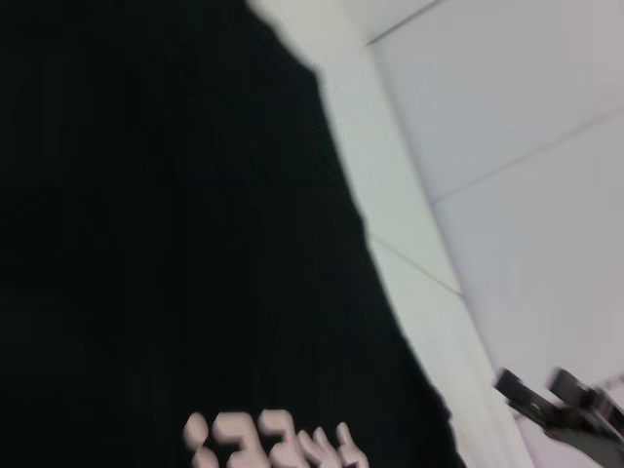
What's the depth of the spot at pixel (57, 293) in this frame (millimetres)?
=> 243
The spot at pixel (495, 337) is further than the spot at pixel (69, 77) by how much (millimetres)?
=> 644
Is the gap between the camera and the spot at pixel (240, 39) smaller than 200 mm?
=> No
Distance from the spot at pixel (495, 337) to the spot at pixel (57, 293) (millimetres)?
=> 826
